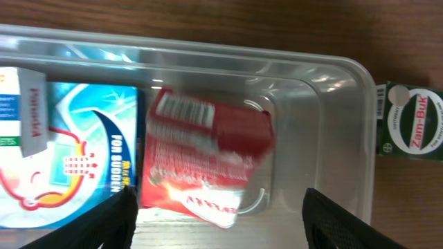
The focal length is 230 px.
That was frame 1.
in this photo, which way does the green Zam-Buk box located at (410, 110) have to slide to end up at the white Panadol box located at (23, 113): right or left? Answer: Left.
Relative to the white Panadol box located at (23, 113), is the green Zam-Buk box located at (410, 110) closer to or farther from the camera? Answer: Farther.
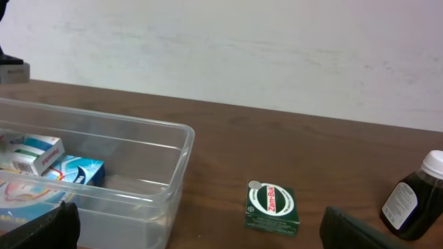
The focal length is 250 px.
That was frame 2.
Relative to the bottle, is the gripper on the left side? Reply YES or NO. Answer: YES.
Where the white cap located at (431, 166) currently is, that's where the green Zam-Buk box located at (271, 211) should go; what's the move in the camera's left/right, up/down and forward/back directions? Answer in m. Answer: Right: 0.170 metres, up: 0.056 metres, back: 0.024 metres.
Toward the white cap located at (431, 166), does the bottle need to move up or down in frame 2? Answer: Up.
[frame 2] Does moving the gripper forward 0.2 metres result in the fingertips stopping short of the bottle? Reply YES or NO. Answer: NO.
